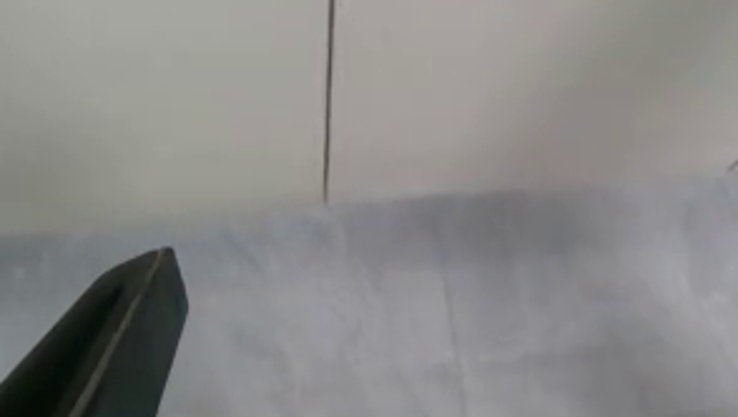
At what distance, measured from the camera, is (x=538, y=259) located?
854 millimetres

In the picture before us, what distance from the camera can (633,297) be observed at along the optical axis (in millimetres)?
853

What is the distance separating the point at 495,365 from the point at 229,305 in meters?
0.274

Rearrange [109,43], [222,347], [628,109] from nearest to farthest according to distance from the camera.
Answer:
[109,43]
[628,109]
[222,347]

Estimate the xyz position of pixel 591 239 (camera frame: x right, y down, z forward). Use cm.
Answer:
(24.1, 3.5, 86.8)

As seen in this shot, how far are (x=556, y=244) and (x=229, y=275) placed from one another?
13.48 inches

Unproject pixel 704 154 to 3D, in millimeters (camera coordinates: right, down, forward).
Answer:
(315, -51, 754)

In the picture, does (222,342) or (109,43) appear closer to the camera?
(109,43)

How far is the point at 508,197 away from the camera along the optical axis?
869 mm

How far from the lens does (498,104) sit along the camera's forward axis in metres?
0.602

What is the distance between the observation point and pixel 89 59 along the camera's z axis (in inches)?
19.14

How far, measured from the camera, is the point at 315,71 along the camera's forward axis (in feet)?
1.737

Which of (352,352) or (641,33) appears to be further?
(352,352)

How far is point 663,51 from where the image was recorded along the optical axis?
56.3 cm

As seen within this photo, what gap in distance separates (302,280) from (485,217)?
0.205 m

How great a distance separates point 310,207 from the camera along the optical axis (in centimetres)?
72.0

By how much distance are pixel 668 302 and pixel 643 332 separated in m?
0.046

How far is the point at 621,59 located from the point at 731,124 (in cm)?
19.3

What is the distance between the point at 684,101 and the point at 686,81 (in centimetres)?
3.4

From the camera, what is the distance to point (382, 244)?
0.837 metres

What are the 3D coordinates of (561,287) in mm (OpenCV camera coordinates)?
(204, 85, 848)

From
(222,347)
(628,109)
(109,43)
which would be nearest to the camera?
(109,43)
